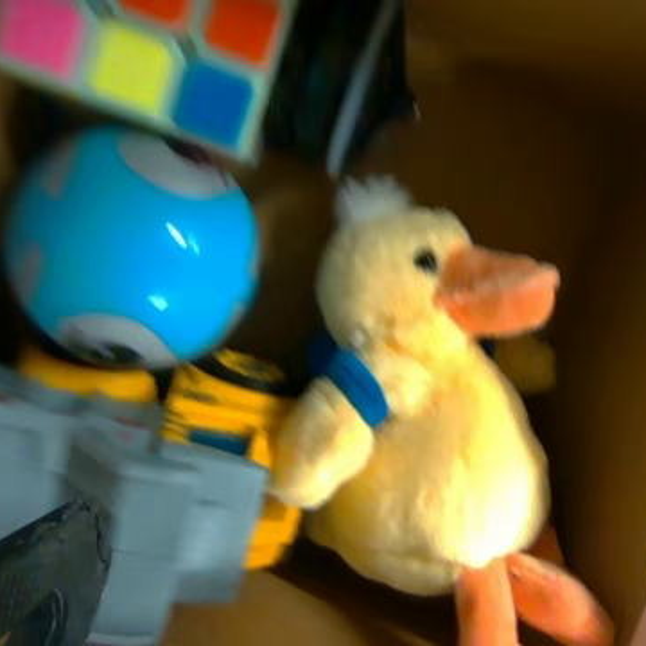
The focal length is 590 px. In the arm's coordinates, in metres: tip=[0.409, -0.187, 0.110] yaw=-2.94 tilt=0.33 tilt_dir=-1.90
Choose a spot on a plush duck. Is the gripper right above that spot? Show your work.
Plush duck: at (410, 454)
Going straight down, the gripper lands at: (344, 413)
Offset right in the image ≈ 0.018 m
Offset up in the image ≈ -0.013 m
Image right, in the arm's axes = (cos(yaw), sin(yaw)) = (cos(-2.94), sin(-2.94)) = (-0.980, -0.200)
Image up, in the arm's axes = (-sin(yaw), cos(yaw)) = (0.200, -0.980)
Move = offset right × image right + offset up × image up = 0.018 × (-0.980, -0.200) + (-0.013) × (0.200, -0.980) = (-0.020, 0.009) m
New position = tip + move = (0.409, -0.187) + (-0.020, 0.009) = (0.389, -0.178) m
Distance to move = √((-0.020)² + 0.009²) = 0.022 m
Lined up (within 0.02 m)? 0.022 ≥ 0.02, so no
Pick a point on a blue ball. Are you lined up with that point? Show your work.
Blue ball: at (130, 252)
Going straight down, the gripper lands at: (344, 413)
Offset right in the image ≈ -0.049 m
Offset up in the image ≈ 0.042 m
Image right, in the arm's axes = (cos(yaw), sin(yaw)) = (cos(-2.94), sin(-2.94)) = (-0.980, -0.200)
Image up, in the arm's axes = (-sin(yaw), cos(yaw)) = (0.200, -0.980)
Move = offset right × image right + offset up × image up = -0.049 × (-0.980, -0.200) + 0.042 × (0.200, -0.980) = (0.056, -0.031) m
New position = tip + move = (0.409, -0.187) + (0.056, -0.031) = (0.465, -0.218) m
Distance to move = √(0.056² + (-0.031)²) = 0.064 m
Lined up (within 0.02 m)? 0.064 ≥ 0.02, so no
